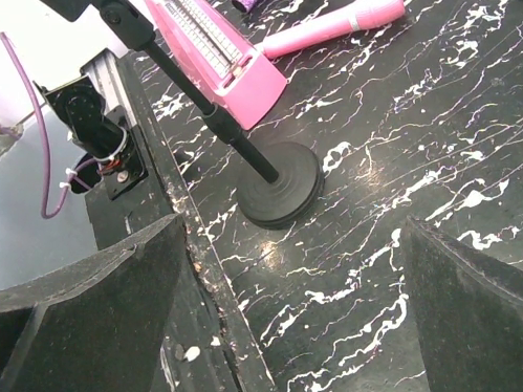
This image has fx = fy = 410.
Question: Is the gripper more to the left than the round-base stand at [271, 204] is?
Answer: no

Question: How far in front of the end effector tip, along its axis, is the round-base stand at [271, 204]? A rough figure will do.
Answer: 19 cm more.

